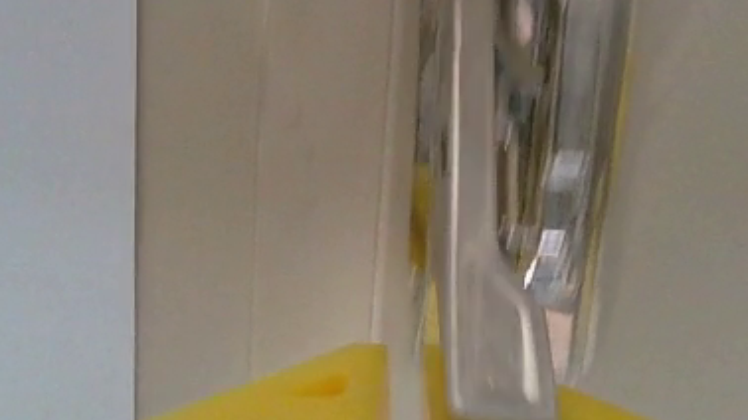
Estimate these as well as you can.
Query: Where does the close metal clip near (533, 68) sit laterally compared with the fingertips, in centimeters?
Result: right 1.8
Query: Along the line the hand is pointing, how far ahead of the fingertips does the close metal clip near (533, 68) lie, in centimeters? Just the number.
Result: 4.1
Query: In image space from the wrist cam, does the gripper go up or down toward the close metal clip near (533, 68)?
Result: up
